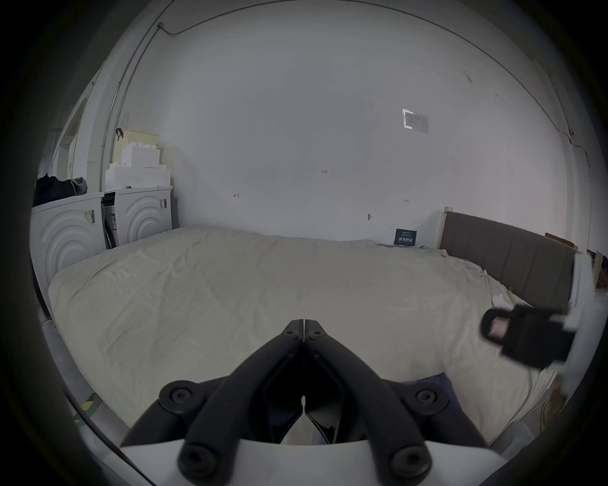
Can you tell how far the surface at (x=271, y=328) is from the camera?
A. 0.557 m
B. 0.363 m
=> B
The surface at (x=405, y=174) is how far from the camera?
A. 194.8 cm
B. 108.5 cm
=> B
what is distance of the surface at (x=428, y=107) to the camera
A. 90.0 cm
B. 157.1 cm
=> A
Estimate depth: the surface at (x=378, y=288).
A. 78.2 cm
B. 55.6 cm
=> B
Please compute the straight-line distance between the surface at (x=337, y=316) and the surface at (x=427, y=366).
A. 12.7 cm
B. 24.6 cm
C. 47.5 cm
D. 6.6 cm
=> B
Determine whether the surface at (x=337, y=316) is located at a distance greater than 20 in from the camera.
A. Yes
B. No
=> B
